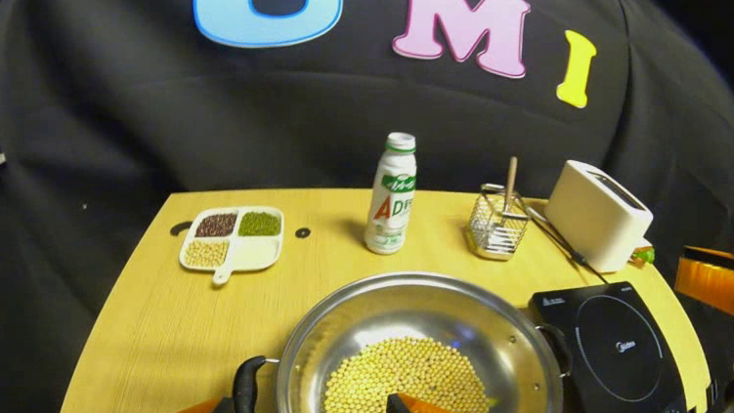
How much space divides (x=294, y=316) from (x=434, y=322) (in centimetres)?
17.9

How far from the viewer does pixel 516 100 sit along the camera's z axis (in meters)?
0.709

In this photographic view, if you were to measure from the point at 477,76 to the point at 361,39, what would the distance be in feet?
0.960

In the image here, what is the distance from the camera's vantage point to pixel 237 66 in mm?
525

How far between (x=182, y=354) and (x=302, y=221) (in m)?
0.340

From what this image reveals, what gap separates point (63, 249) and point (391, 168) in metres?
0.755

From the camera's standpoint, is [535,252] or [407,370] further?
[535,252]

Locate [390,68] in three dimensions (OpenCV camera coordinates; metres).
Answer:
(0.065, -0.346, 0.632)

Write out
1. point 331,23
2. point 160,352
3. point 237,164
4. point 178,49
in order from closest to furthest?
point 160,352, point 178,49, point 331,23, point 237,164

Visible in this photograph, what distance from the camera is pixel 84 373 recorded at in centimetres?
21.2

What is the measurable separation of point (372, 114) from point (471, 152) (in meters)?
0.281

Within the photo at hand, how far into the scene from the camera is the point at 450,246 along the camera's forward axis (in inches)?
21.27

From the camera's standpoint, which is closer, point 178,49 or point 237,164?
point 178,49

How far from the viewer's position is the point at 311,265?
461 mm

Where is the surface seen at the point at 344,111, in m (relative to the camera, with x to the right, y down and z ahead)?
(-0.040, -0.236, 0.657)

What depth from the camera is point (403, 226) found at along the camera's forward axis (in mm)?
480

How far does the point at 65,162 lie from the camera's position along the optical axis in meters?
0.445

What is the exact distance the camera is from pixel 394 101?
26.57 inches

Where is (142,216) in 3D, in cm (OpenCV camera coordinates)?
(-52.3, 0.5, 60.2)

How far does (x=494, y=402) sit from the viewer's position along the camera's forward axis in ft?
0.883

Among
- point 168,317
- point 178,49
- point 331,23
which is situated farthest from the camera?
point 331,23

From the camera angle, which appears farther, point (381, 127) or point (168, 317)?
point (381, 127)

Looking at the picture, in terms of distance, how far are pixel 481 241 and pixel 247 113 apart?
0.523 meters
